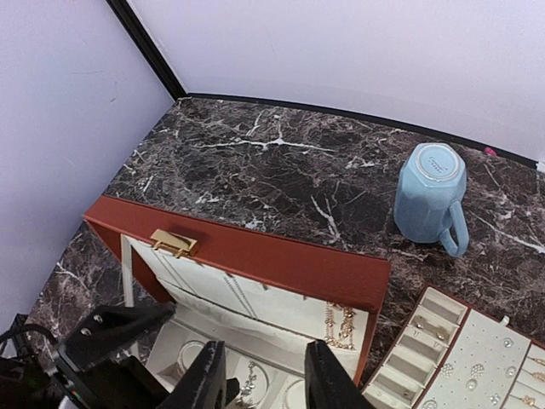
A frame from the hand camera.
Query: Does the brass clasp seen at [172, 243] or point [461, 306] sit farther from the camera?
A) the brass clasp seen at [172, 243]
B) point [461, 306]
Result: B)
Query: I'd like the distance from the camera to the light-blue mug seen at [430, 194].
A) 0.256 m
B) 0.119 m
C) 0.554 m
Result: A)
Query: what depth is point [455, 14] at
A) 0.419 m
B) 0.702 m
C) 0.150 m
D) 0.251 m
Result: D)
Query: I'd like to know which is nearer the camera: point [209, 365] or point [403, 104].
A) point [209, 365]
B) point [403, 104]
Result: A)
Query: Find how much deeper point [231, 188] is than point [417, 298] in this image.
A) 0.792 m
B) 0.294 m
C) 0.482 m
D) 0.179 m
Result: D)
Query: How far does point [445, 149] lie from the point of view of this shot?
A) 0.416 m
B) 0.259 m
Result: B)
